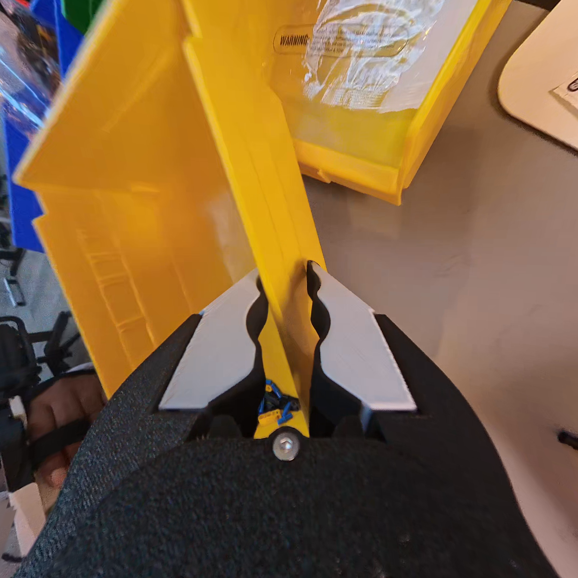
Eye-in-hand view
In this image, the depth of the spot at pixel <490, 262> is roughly 176 millimeters.
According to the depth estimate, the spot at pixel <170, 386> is 68 millimeters from the camera.
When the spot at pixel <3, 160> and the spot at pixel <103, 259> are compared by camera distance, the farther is the spot at pixel <3, 160>.
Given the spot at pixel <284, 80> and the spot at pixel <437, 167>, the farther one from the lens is the spot at pixel <284, 80>.
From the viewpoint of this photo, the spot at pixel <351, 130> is 193 millimeters away.
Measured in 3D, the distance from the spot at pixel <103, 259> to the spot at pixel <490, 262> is 313 millimeters.
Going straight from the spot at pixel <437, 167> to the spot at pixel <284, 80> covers 164 millimeters.
